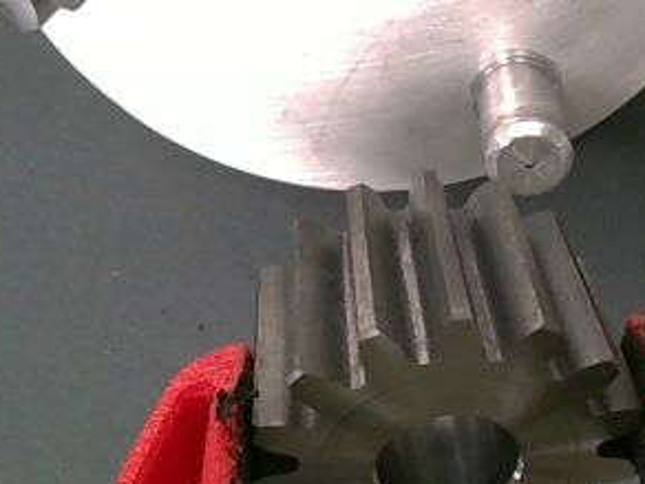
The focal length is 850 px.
In camera coordinates, point column 297, row 454 has a depth of 3.6 inches.
The camera sees the peg at column 515, row 120 at a depth of 5.3 inches.
Relative to point column 354, row 339, point column 107, row 124 is further back by 3.4 inches.
Point column 230, row 438 sits 3.2 inches from the camera.
Seen from the camera, point column 257, row 43 lies at a depth of 6.0 inches.
Of the two, point column 16, row 383 and point column 67, row 153, the farther is point column 16, row 383.
